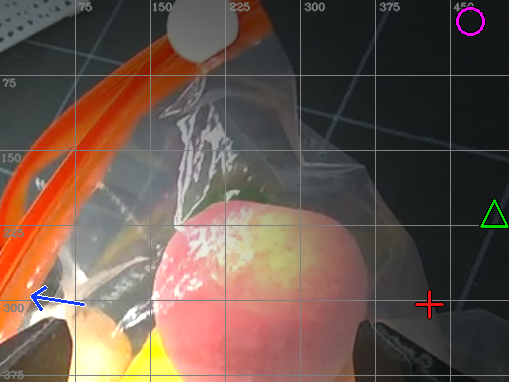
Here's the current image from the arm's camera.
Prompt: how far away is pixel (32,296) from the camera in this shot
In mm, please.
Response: The camera is 185 millimeters from pixel (32,296).

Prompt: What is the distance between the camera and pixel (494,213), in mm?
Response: The depth is 336 millimeters.

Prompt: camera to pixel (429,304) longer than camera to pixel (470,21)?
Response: No

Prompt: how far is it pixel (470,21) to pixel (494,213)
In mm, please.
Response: Estimated: 124 millimeters.

